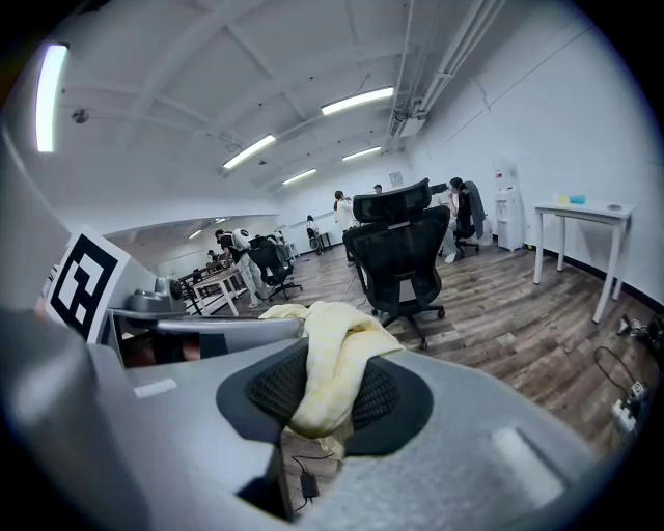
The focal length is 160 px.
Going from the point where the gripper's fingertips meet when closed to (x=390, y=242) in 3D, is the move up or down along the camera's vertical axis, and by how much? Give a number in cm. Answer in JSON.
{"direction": "up", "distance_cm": 14.4}

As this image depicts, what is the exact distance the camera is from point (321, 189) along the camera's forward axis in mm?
5576

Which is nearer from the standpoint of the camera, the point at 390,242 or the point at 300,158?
the point at 390,242

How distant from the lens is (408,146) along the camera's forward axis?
4384 millimetres

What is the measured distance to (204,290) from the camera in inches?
175.38

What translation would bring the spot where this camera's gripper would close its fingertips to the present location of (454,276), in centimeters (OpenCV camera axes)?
(152.9, 13.0, 148.1)

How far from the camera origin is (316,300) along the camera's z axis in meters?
2.22

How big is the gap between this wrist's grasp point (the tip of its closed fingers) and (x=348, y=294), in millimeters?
2067

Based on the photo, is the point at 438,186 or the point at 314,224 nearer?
the point at 438,186

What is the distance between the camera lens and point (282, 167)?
4.70m

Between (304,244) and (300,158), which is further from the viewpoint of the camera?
(304,244)

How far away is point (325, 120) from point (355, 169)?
2622 mm

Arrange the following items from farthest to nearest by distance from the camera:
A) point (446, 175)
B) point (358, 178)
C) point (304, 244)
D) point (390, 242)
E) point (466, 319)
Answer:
1. point (304, 244)
2. point (358, 178)
3. point (446, 175)
4. point (466, 319)
5. point (390, 242)

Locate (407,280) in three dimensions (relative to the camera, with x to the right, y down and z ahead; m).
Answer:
(0.432, 0.107, 0.808)

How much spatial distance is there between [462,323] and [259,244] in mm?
2634

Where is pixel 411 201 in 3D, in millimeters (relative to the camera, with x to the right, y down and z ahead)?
(328, -238, 559)

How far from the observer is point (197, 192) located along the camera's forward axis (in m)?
2.88

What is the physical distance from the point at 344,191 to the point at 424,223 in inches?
215.52

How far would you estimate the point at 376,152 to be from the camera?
4959 millimetres

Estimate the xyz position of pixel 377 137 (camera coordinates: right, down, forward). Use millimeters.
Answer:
(1543, -3993, 4132)

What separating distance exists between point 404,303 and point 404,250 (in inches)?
14.24

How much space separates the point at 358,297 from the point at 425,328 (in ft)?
3.15

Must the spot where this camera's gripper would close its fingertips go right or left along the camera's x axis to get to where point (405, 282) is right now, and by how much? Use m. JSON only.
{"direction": "right", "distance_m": 0.430}

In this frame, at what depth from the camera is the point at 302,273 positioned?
12.656 ft

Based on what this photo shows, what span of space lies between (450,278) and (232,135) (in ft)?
15.35

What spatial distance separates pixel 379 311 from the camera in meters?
1.46

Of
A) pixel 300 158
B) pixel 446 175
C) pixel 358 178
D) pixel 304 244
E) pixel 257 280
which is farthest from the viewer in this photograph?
pixel 304 244
